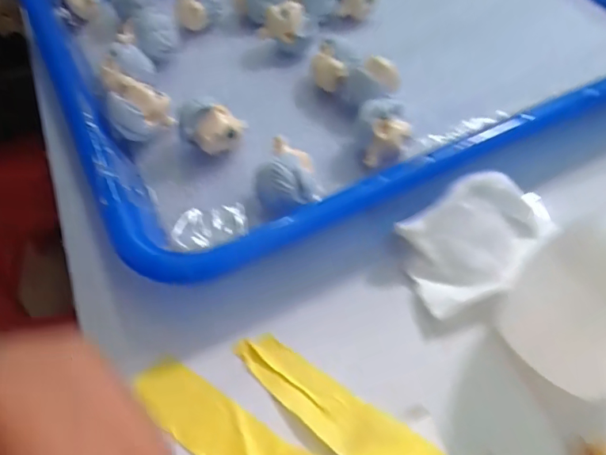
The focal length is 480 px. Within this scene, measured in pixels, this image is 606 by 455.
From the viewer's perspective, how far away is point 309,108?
0.778 feet

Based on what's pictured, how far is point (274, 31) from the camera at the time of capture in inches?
10.00

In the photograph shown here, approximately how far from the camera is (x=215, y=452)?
15.3 cm

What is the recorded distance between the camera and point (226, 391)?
0.545 feet

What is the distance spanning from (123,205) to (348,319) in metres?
0.094

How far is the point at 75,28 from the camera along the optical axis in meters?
0.279

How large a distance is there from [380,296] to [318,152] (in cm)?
7.3

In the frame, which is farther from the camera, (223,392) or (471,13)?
(471,13)

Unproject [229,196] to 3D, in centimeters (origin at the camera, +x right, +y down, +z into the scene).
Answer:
(-3.1, -1.3, 20.4)

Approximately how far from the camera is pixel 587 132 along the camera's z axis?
22.0cm

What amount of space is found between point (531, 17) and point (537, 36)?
0.015 meters

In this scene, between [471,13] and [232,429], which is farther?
[471,13]

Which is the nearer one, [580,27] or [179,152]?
[179,152]

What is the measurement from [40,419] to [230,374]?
100 millimetres

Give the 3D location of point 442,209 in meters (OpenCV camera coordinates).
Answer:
(0.054, -0.007, 0.187)

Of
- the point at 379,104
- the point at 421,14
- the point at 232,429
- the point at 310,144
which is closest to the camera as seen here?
the point at 232,429

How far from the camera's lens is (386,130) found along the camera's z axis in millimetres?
202

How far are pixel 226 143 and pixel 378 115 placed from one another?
0.214ft

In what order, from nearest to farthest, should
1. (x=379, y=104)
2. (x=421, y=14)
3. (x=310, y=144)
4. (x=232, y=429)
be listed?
(x=232, y=429)
(x=379, y=104)
(x=310, y=144)
(x=421, y=14)

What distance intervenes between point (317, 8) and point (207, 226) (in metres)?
0.145

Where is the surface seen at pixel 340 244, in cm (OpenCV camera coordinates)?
(1.4, 0.6, 18.1)

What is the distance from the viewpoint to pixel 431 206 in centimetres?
18.8

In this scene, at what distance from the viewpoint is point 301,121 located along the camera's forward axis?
0.233 m
